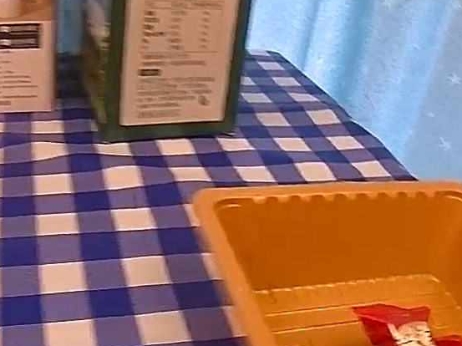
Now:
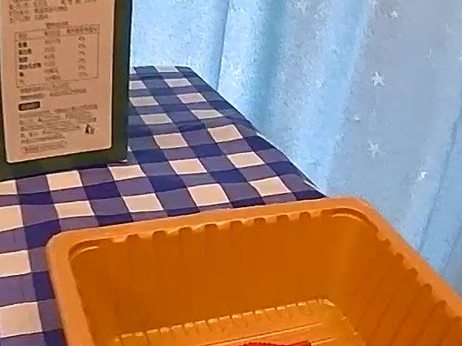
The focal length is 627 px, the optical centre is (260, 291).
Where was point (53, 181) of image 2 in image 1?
[165, 147]
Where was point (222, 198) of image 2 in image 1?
[328, 175]
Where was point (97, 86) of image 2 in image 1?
[215, 60]
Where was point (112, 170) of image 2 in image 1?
[221, 141]
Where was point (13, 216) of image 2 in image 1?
[131, 176]
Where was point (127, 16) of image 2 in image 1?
out of view
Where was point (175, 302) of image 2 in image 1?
[301, 264]
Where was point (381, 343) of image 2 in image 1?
out of view
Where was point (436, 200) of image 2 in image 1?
out of view
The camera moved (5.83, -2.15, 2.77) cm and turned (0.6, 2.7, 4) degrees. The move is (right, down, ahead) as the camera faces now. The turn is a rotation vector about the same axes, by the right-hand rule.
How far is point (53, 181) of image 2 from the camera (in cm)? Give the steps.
Same point in image 1: (165, 147)
Lens distortion: too large to triangulate
Depth by eye ≈ 50.9 cm
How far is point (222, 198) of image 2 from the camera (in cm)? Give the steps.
Same point in image 1: (328, 175)
Lens distortion: small
Corrected for the turn = (328, 175) rotated by (-0.6, -2.7, -4) degrees = (290, 179)
Disparity in x = 290 - 222 = 68 px
Pixels from centre = 290 - 260 = 30 px
Depth = (focal length * move right - pixels from centre * move ahead) / disparity = (627 * 5.83 - 30 * 2.77) / 68 = (3655.41 - 83.1) / 68 = 3572.31 / 68 = 52.5 cm
